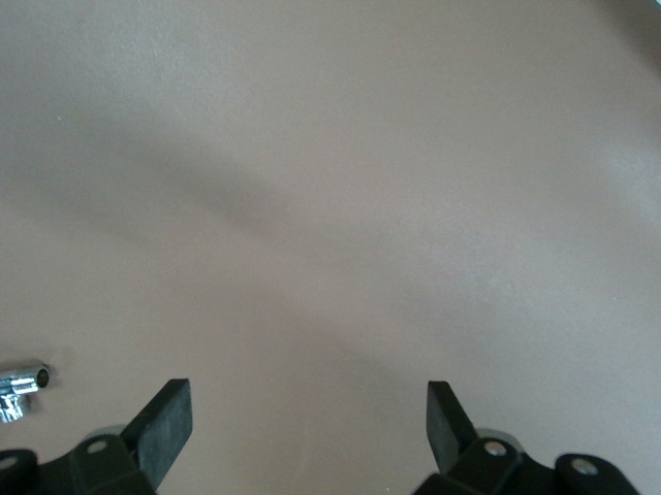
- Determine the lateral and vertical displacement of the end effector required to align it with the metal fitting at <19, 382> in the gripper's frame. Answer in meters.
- Left 0.22m, then down 0.05m.
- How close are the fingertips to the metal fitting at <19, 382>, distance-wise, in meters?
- ~0.26m.
